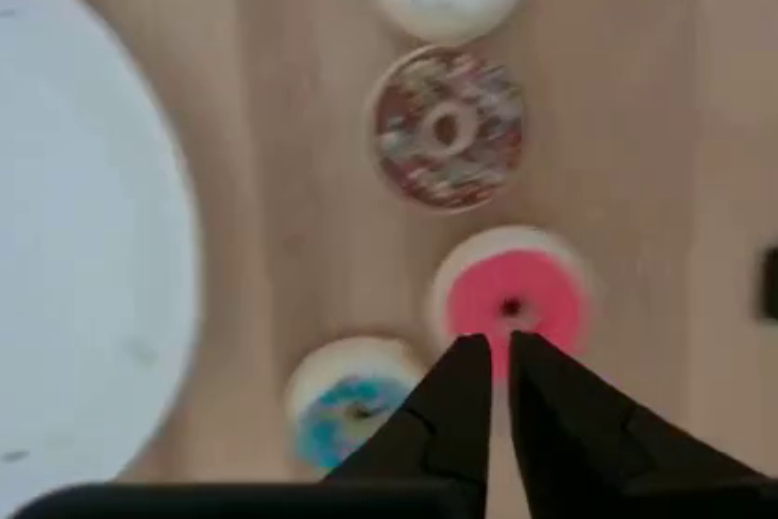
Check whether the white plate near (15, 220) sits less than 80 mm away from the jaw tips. No.
